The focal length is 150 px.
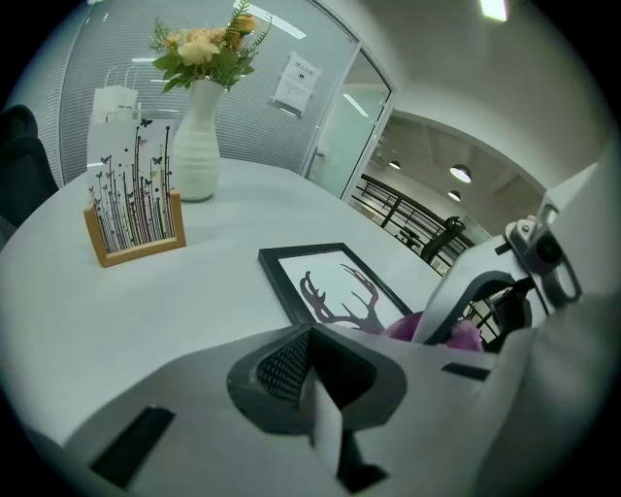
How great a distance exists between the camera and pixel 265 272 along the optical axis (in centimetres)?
15.4

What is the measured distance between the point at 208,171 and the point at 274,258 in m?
0.195

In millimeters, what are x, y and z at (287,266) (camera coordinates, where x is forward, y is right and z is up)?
(164, -25, -20)

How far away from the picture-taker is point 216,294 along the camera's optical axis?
11.2 centimetres

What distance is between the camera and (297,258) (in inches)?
7.14

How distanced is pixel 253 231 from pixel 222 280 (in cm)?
9.8

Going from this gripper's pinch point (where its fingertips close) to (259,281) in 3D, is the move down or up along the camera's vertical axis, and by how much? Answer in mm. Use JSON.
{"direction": "up", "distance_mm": 21}

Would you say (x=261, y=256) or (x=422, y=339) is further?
(x=261, y=256)

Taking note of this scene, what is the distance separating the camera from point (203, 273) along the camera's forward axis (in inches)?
4.84

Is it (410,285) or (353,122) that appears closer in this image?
(410,285)

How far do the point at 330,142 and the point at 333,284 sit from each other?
2315mm

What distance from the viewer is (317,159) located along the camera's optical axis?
2.043 meters

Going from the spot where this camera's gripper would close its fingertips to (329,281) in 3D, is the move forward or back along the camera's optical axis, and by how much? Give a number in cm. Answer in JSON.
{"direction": "forward", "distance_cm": 5.9}

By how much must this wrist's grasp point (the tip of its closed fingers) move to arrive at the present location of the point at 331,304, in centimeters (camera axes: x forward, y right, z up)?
(3.3, 1.4, -0.3)

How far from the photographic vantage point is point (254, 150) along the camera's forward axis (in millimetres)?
1006

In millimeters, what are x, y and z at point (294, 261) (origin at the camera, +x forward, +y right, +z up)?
(175, -18, -15)

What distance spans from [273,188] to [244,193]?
0.391ft

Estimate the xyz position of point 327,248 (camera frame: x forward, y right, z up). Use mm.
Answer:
(221, 27, 0)

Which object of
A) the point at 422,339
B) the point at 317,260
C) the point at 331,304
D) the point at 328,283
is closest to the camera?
the point at 422,339

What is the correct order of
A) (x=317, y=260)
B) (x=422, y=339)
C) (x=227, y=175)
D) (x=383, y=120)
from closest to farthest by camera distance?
(x=422, y=339) < (x=317, y=260) < (x=227, y=175) < (x=383, y=120)

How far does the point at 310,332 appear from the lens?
100 mm

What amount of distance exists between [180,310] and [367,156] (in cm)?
227.6

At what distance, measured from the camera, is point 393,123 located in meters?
3.114

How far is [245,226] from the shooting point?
0.210 m

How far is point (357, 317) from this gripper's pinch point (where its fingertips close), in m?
0.054

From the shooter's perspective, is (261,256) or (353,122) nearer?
(261,256)

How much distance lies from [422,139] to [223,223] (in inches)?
203.23
